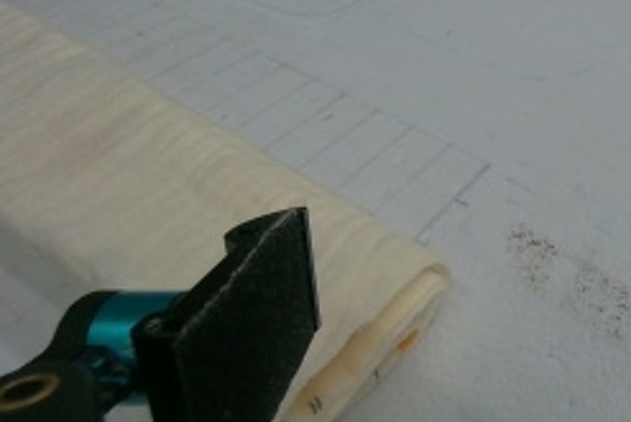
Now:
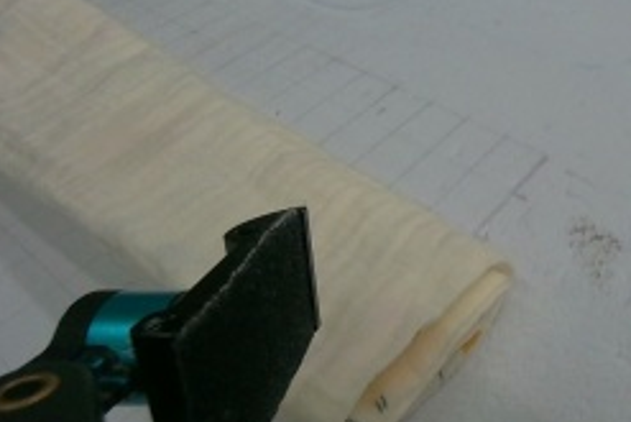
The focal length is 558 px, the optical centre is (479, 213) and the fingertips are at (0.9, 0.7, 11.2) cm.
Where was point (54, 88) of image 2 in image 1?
out of view
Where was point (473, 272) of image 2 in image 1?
[409, 273]
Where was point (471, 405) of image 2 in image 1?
[404, 404]
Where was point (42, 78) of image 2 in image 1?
out of view
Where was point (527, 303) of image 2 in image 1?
[464, 305]
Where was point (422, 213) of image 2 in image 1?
[362, 218]
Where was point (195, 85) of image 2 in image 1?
[137, 89]
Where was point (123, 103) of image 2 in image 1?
[60, 106]
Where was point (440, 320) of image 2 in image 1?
[375, 322]
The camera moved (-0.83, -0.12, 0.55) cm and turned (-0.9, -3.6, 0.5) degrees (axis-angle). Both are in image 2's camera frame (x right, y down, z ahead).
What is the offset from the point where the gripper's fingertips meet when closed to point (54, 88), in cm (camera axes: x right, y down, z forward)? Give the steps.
Match in image 1: out of view, so can't triangulate
Depth by eye ≈ 21.2 cm
Right of the camera ≈ -16.3 cm
Down from the camera ≈ -4.8 cm
Offset = (right, down, depth) − fingertips = (-16.3, -4.8, 21.2) − (0.9, 0.7, 11.2) = (-17.2, -5.5, 10.0) cm
Between the fingers? no
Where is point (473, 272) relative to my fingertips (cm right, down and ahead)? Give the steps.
Match in image 1: (409, 273)
Lens distortion: small
Corrected for the turn = (409, 273) rotated by (0.9, 3.6, -0.5) degrees = (445, 264)
Parallax in x = 445 − 473 = -28 px
Pixels from centre = 445 − 479 = -34 px
Depth = (focal length × move right − pixels from centre × move ahead) ÷ parallax = (558 × (-0.83) − (-34) × 0.55) ÷ (-28) = (-463.14 − (-18.7)) ÷ (-28) = -444.44 ÷ (-28) = 15.9 cm
Right of the camera = (x − centre x) × depth ÷ focal length = (473 − 479) × 15.9 ÷ 558 = -0.2 cm
Down from the camera = (y − centre y) × depth ÷ focal length = (272 − 213) × 15.9 ÷ 558 = 1.7 cm
Offset = (right, down, depth) − fingertips = (-0.2, 1.7, 15.9) − (0.9, 0.7, 11.2) = (-1.1, 1.0, 4.7) cm
Between the fingers? no
